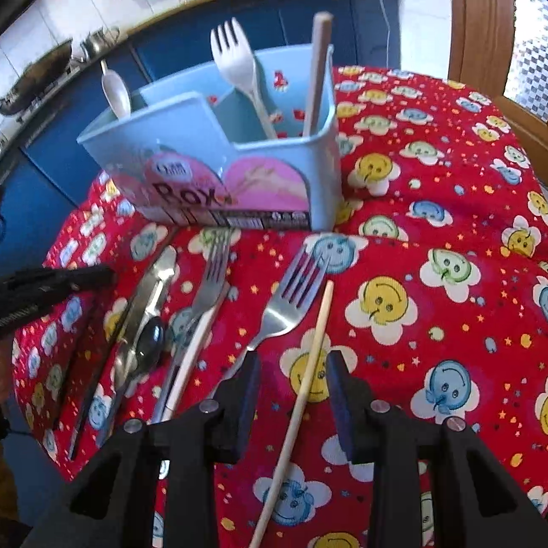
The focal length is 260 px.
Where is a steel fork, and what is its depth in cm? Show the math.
Location: (286, 304)
Opposite edges: (262, 313), (291, 330)
Size in pixels = √((291 − 262)² + (330 − 313)²) = 34 px
Physical size ≈ 2.0 cm
Depth = focal length × physical size / size in pixels = 260 × 2.0 / 34 = 15.3 cm
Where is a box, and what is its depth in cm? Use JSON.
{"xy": [248, 168], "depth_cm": 12.8}
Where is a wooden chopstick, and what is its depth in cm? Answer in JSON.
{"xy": [312, 354], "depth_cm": 13.3}
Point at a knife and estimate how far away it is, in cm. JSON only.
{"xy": [148, 290], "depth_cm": 17.3}
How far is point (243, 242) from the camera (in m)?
0.176
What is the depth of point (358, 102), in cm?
22.5
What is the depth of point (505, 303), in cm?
12.0
